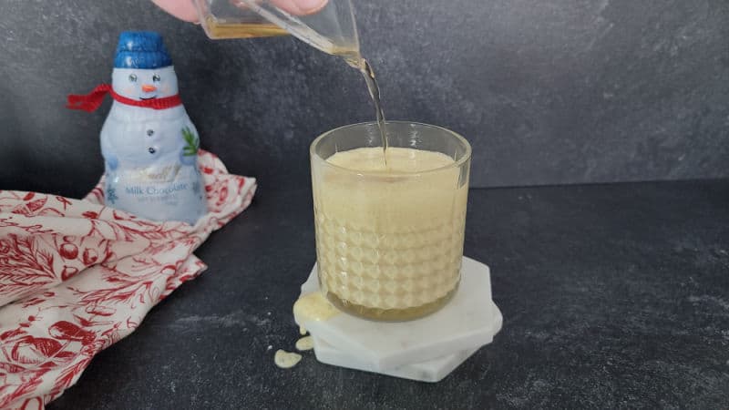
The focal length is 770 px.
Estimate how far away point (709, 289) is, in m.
0.486
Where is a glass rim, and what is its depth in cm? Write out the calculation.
Pixel: (398, 173)
Opposite edges: (309, 149), (469, 151)
Apparent span = √((469 − 309)² + (151 − 149)²) = 160 px
Real span ≈ 8.4 cm
Distance from the camera = focal length × real span ÷ apparent span = 770 × 8.4 ÷ 160 = 40.4 cm
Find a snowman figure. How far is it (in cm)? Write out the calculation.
Pixel: (147, 134)
Opposite edges: (127, 32), (165, 220)
Apparent span = √((165 − 127)² + (220 − 32)²) = 192 px
Real span ≈ 13.4 cm
Distance from the camera = focal length × real span ÷ apparent span = 770 × 13.4 ÷ 192 = 53.7 cm
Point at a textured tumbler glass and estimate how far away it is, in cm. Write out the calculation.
Pixel: (390, 220)
Opposite edges: (385, 320), (395, 121)
Apparent span = √((395 − 385)² + (320 − 121)²) = 199 px
Real span ≈ 10.6 cm
Distance from the camera = focal length × real span ÷ apparent span = 770 × 10.6 ÷ 199 = 41.0 cm
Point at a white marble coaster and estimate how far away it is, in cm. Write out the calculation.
Pixel: (416, 333)
Opposite edges: (314, 346), (500, 312)
Apparent span = √((500 − 314)² + (346 − 312)²) = 189 px
Real span ≈ 10.1 cm
Distance from the camera = focal length × real span ÷ apparent span = 770 × 10.1 ÷ 189 = 41.1 cm
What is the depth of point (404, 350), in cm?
40.1
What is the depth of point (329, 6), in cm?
40.4
